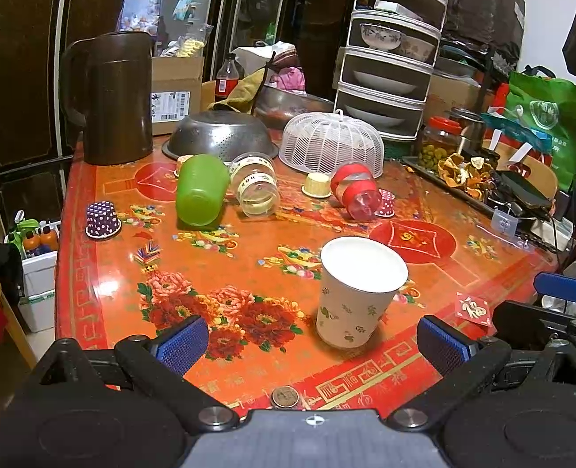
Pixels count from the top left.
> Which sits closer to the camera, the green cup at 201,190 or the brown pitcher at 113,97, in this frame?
green cup
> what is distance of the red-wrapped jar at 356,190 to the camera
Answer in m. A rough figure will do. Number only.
0.44
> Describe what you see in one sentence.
A cluttered table with an orange floral covering holds a patterned paper cup near the gripper, with other cups lying on their sides, a dark pitcher, upturned bowls and a white rack behind.
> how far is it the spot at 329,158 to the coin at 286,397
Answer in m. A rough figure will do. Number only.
0.44
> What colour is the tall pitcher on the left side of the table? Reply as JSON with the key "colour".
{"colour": "dark brown"}
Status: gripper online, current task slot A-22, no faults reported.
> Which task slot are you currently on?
A-22
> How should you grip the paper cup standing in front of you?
Gently, so it isn't crushed
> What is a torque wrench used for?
It tightens a bolt or nut to a set amount of turning force.
